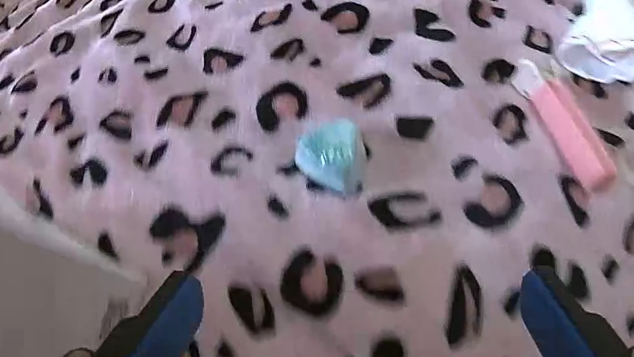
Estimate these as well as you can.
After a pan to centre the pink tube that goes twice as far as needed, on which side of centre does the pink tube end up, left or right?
left
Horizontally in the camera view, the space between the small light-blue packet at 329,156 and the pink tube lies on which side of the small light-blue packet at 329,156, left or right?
right
